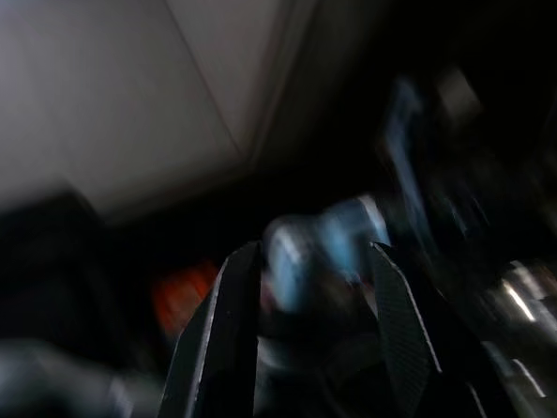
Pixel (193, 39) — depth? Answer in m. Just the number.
0.948
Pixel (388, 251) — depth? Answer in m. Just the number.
0.098
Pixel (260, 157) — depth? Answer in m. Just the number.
0.914
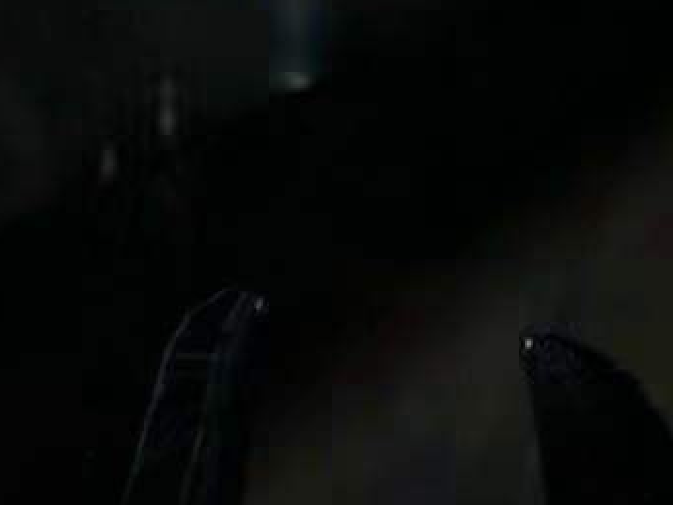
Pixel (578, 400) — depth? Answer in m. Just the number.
0.096
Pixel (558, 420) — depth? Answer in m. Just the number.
0.098
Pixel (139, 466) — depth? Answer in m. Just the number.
0.078
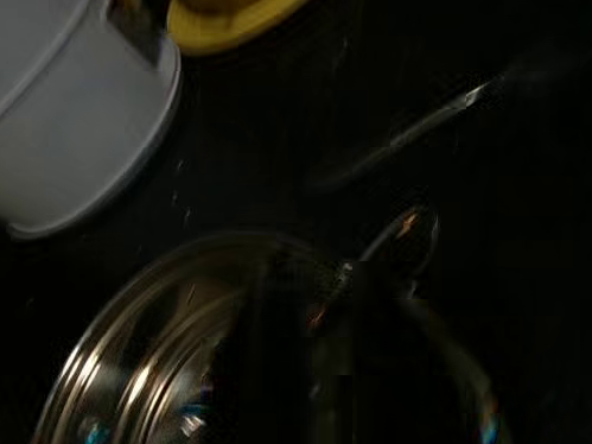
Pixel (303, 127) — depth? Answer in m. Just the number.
0.325
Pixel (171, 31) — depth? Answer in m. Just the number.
0.463
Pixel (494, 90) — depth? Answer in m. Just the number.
0.260
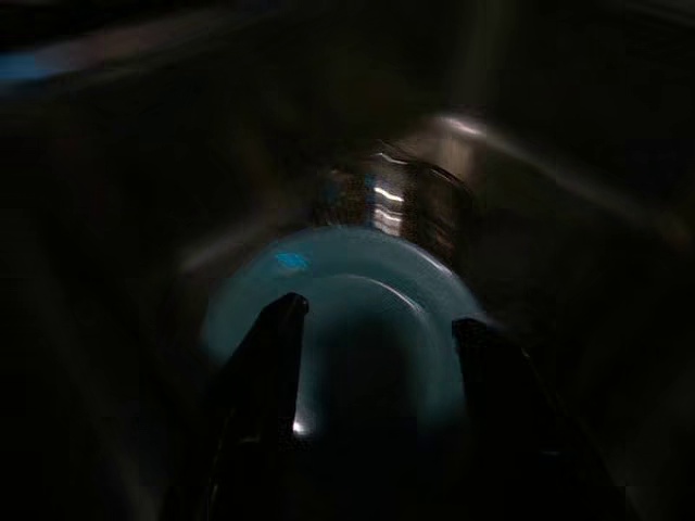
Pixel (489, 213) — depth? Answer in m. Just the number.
0.485
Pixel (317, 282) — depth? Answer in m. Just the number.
0.336
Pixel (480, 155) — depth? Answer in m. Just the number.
0.534
